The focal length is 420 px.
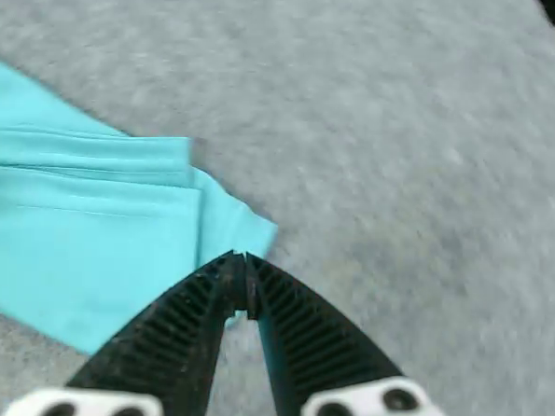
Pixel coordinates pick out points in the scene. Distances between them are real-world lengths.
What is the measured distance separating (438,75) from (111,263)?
22.0 centimetres

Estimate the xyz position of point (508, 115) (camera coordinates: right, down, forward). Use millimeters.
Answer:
(148, -59, 274)

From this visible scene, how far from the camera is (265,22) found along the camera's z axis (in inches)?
9.16

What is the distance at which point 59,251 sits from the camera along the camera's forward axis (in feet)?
0.72

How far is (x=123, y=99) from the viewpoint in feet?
0.72

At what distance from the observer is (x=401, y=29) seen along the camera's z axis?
25.1 cm

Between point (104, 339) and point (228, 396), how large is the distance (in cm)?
7.9

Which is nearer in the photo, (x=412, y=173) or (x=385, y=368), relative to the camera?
(x=385, y=368)

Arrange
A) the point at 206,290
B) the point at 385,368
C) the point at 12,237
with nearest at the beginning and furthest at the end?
the point at 385,368, the point at 206,290, the point at 12,237

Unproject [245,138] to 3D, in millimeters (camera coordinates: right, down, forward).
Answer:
(-18, -39, 236)

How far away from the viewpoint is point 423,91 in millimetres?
259

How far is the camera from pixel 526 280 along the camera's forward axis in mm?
289

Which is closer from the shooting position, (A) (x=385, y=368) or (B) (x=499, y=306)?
(A) (x=385, y=368)

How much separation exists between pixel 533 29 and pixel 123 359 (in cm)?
30.5

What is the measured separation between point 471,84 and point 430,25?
4.5 centimetres

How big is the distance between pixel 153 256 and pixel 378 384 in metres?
0.17

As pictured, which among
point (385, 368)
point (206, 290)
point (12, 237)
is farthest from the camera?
point (12, 237)

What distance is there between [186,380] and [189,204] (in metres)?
0.16

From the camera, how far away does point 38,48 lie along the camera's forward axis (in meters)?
0.21

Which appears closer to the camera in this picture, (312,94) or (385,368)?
(385,368)

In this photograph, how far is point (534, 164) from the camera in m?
0.28

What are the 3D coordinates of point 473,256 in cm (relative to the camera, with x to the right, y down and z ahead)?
(12.7, 3.2, 27.8)

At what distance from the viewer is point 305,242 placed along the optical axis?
251mm
